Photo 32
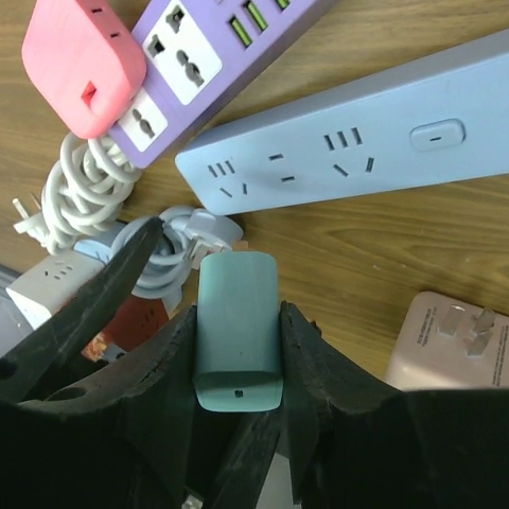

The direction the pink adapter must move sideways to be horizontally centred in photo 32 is right.
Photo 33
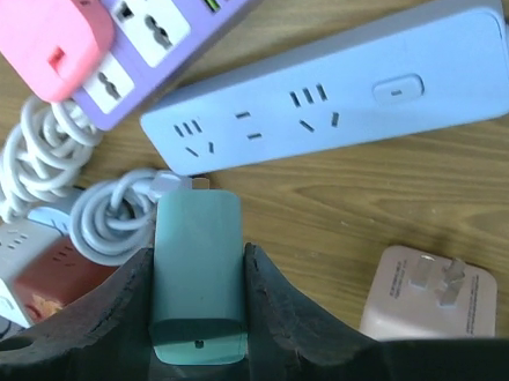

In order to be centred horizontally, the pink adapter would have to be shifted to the right.
